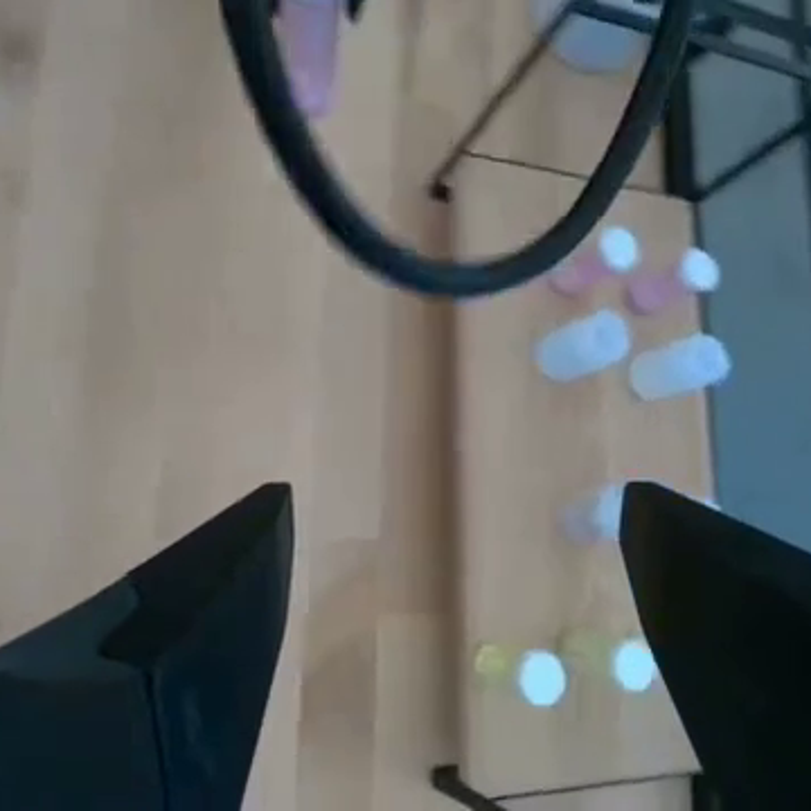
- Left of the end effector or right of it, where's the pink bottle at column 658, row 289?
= right
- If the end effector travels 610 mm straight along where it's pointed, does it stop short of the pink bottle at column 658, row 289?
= No
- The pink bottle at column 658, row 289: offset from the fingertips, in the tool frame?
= 179 mm to the right, 49 mm down, 390 mm forward
